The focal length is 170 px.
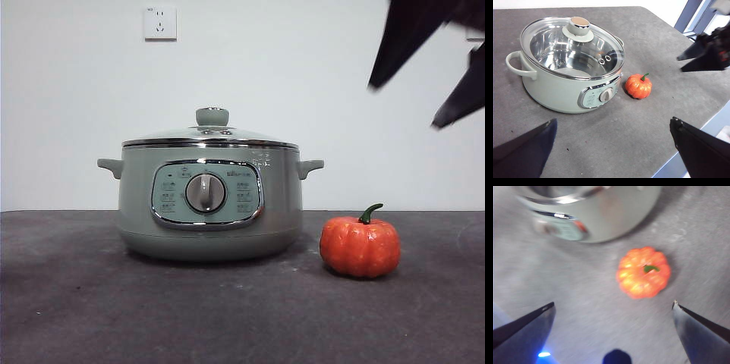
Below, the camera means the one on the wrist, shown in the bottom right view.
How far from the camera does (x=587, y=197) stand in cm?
20.3

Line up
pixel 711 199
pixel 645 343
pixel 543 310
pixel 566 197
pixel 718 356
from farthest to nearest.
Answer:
pixel 711 199 > pixel 645 343 > pixel 566 197 > pixel 543 310 > pixel 718 356

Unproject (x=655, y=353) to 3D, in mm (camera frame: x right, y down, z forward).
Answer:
(64, 123, 261)

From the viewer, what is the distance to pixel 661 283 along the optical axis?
242mm

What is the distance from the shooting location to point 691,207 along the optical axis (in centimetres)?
30.6

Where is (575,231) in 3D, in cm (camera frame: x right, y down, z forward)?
(-6.0, -6.5, 25.6)

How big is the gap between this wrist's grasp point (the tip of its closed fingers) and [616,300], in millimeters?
165

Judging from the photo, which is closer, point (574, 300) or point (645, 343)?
point (645, 343)

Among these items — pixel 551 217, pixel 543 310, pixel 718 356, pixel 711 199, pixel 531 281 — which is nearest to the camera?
pixel 718 356

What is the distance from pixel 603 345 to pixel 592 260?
15.7cm

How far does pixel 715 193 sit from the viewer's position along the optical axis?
302mm

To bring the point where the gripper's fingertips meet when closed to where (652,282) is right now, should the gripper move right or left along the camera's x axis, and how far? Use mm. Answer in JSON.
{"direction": "right", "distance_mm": 54}

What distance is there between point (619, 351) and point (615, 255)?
16.8cm

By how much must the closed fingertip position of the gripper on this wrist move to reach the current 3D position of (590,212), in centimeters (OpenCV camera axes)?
(-3.1, -10.9, 8.9)

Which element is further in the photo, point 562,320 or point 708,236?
point 562,320

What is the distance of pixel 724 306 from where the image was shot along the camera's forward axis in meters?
0.25

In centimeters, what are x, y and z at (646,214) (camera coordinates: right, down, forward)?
(5.5, -10.4, 29.0)

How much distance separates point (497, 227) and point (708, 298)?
1.604 ft

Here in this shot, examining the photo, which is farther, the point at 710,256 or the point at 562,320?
the point at 562,320

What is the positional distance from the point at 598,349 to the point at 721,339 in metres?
0.24

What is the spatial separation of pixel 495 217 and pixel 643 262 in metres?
0.41

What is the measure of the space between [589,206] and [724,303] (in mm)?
243

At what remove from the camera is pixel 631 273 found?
24.9cm

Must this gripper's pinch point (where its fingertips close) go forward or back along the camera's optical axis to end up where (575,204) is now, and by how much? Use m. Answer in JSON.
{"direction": "forward", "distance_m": 0.075}

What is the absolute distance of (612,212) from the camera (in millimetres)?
235

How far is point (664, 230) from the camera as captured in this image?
1.009 feet

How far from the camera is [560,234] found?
0.27m
